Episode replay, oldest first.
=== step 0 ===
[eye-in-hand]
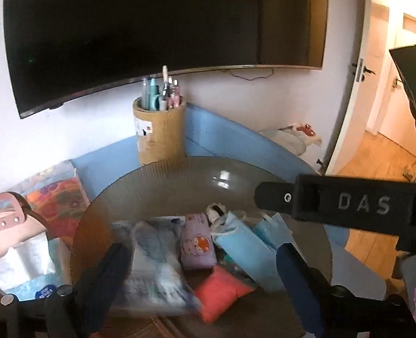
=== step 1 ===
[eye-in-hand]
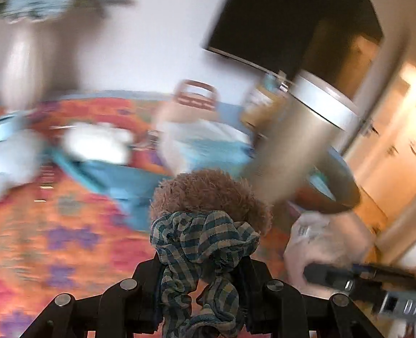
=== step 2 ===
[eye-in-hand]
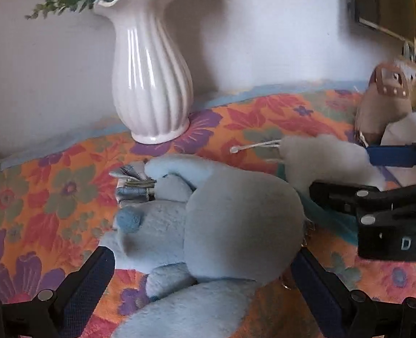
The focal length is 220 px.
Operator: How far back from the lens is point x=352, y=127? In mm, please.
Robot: 255 millimeters
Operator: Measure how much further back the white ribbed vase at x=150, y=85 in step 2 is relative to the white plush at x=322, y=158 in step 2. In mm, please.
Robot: 43 millimeters
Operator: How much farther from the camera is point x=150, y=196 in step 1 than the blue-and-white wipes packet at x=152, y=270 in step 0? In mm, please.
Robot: 33 millimeters
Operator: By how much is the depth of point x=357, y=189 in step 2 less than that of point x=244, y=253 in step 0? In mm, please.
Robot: 120 millimeters
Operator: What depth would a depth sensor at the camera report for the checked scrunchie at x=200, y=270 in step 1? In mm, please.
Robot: 83 millimeters
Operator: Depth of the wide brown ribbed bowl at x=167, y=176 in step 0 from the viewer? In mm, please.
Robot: 306 millimeters
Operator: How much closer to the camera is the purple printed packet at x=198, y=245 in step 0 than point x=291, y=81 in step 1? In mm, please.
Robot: 357 millimeters
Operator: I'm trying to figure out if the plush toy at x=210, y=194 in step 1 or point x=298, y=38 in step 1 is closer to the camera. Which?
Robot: the plush toy at x=210, y=194 in step 1
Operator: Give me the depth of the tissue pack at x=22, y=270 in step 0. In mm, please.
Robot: 152 millimeters
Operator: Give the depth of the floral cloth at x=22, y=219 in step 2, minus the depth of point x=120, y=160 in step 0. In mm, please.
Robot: -274 millimeters
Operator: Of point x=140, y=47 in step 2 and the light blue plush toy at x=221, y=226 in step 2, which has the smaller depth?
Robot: the light blue plush toy at x=221, y=226 in step 2
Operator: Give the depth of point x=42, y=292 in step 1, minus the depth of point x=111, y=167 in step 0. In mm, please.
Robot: -301 millimeters
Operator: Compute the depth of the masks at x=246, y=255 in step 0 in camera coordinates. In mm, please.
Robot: 225 millimeters
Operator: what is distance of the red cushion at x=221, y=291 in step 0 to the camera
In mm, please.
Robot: 201 millimeters
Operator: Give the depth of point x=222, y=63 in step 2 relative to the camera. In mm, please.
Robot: 344 millimeters
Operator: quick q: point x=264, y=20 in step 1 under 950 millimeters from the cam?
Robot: yep
